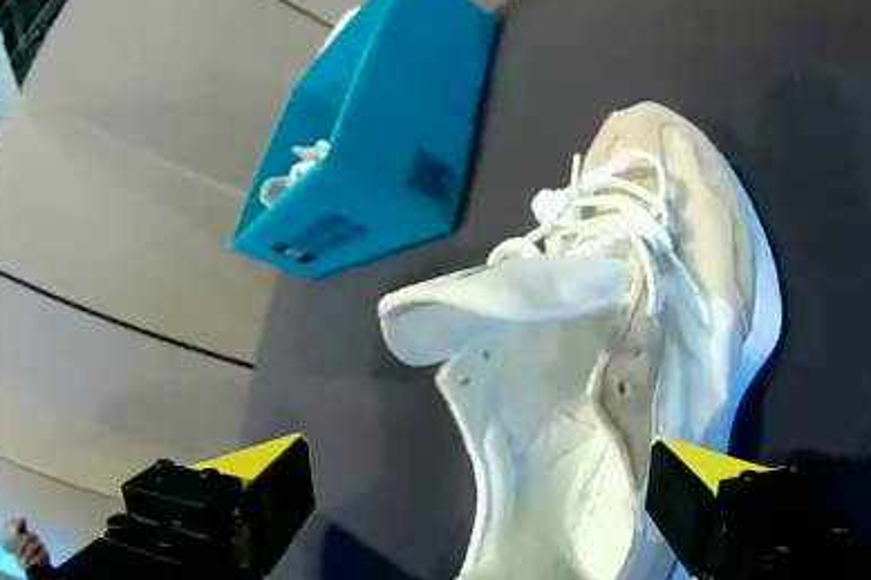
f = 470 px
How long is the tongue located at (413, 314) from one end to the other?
Probably 9.1 cm.
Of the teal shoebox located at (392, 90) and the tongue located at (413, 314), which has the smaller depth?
The tongue is in front.
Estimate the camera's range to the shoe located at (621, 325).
It's roughly 15.0 cm from the lens.
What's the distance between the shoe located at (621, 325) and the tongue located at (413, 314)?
Estimated: 6.7 cm.
